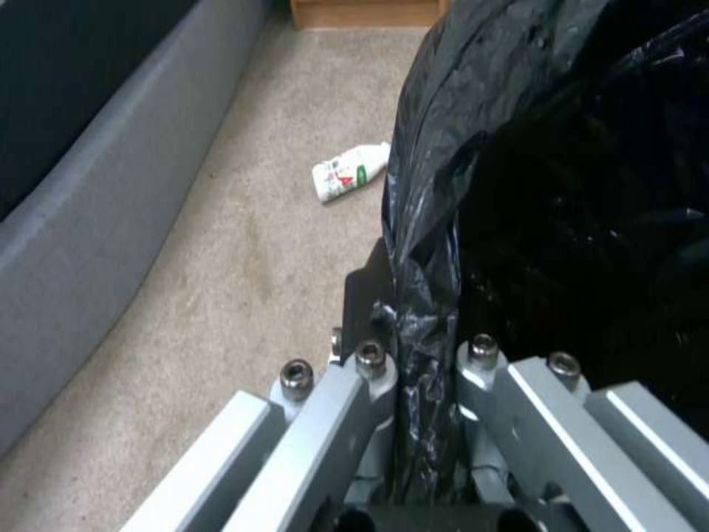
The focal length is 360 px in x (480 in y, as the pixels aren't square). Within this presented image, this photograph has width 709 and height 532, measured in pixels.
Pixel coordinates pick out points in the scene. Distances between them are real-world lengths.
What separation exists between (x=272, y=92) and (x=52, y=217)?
48.7cm

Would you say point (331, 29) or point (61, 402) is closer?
point (61, 402)

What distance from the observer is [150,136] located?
1.852 feet

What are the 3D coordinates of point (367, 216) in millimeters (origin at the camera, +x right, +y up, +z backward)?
(23, 68, -593)

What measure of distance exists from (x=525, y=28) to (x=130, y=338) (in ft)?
1.97

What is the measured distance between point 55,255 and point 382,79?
61.5cm

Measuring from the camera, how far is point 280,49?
0.90m

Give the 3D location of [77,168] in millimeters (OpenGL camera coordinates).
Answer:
(-358, 102, -466)

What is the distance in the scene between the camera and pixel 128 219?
54.7 cm

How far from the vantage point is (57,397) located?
1.686 ft

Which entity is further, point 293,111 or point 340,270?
point 293,111

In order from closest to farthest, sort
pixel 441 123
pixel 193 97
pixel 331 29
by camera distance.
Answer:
pixel 441 123 → pixel 193 97 → pixel 331 29

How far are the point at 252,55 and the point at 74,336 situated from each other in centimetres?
63.9

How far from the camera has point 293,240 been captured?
0.59 meters

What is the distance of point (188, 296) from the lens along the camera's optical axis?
56.8 cm

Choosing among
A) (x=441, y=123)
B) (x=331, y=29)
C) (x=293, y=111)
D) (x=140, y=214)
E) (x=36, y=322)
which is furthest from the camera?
(x=331, y=29)

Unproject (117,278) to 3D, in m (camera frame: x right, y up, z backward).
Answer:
(-0.356, -0.007, -0.544)

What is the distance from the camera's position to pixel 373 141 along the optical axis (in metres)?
0.68

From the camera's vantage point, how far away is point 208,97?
0.71 meters

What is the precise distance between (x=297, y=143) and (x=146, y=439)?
1.493 feet

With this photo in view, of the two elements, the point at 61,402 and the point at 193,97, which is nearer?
the point at 61,402

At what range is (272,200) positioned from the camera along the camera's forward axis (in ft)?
2.11

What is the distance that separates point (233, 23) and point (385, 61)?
33.7 cm
